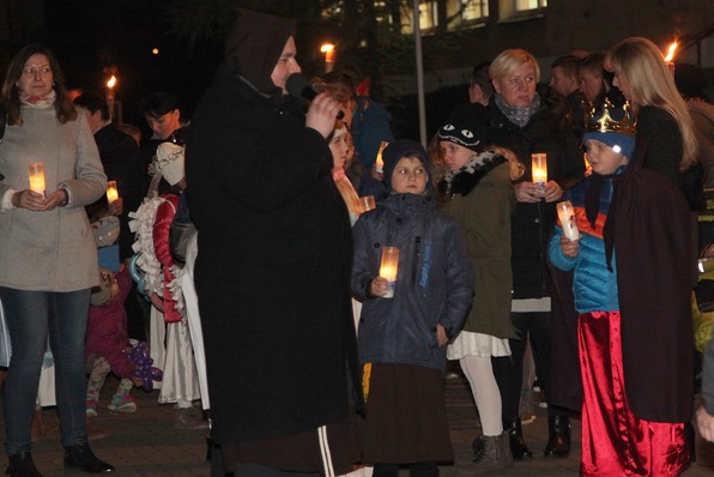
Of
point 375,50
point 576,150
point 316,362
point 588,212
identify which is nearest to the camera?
point 316,362

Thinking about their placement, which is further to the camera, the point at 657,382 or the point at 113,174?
the point at 113,174

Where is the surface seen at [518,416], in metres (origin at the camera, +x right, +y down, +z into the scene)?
(0.88, 0.97, 8.87)

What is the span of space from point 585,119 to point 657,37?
14.6m

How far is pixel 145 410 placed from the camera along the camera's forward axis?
11.3 metres

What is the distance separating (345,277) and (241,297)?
0.49m

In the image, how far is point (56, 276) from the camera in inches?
340

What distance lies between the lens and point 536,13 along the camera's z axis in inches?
1141

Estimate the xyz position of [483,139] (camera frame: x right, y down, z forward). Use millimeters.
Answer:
(673, -526, 8605)

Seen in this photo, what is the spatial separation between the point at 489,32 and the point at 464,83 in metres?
1.13

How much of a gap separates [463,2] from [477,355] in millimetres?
19503

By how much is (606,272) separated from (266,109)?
6.71 feet

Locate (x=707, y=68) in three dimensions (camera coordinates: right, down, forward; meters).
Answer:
(4.90, -2.37, 22.48)

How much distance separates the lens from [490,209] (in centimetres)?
852

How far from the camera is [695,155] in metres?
7.78

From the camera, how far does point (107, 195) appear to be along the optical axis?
31.9 feet

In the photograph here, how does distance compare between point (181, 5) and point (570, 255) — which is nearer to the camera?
point (570, 255)

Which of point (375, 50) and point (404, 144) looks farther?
point (375, 50)

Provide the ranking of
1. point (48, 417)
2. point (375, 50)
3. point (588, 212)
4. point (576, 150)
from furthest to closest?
point (375, 50) → point (48, 417) → point (576, 150) → point (588, 212)

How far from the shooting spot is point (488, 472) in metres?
8.52

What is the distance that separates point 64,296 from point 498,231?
7.72ft

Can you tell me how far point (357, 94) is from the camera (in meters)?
12.0

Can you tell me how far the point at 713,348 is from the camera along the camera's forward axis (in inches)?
176
